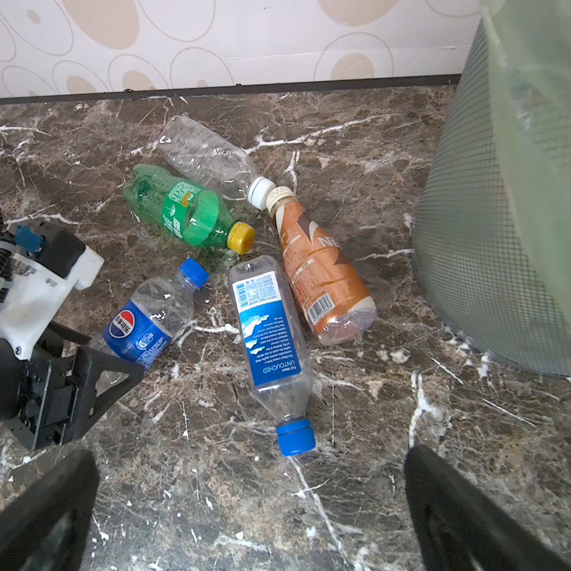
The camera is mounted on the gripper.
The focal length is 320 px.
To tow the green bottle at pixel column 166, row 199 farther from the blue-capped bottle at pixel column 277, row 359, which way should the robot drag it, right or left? left
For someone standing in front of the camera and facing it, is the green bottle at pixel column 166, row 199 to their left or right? right
